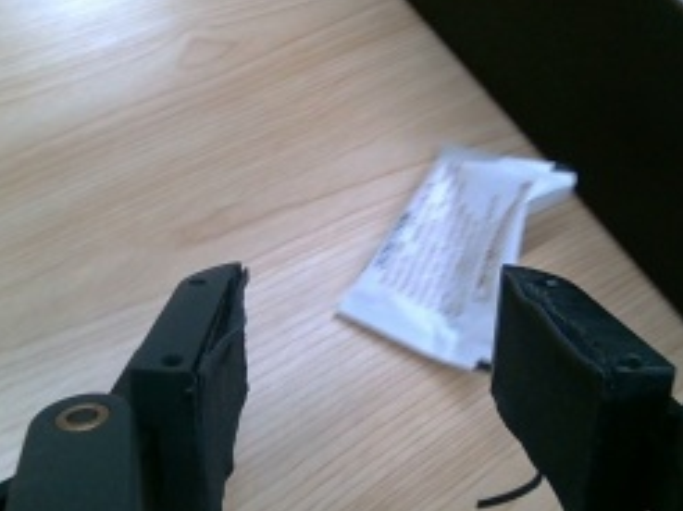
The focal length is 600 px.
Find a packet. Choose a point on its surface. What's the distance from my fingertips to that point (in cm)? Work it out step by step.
Where the fingertips would meet: at (370, 320), depth ≈ 11.4 cm
Packet: at (423, 295), depth ≈ 16.1 cm
Forward = object depth - fingertip depth = 16.1 - 11.4 = 4.7 cm
Right of the fingertips ≈ 1.8 cm
Down from the fingertips ≈ -0.3 cm
Distance = sqrt(forward^2 + right^2 + down^2) = sqrt(4.7^2 + 1.8^2 + (-0.3)^2) = 5.0 cm
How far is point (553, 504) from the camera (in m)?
0.149
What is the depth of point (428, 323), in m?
0.158
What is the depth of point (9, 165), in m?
0.163
